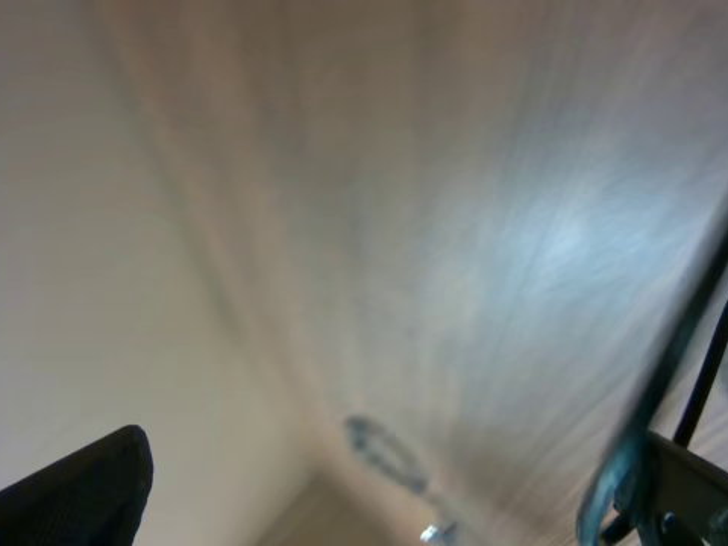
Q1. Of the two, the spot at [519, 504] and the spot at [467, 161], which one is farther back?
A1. The spot at [519, 504], it's more distant.

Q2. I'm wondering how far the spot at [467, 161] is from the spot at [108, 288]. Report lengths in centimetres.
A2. Somewhere around 48.4 cm.

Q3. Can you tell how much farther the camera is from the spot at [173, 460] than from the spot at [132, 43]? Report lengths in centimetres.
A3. I'd say 42.6 cm.

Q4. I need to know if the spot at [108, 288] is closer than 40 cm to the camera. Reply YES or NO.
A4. NO

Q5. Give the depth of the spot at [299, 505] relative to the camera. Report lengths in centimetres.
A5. 132.4 cm or so.

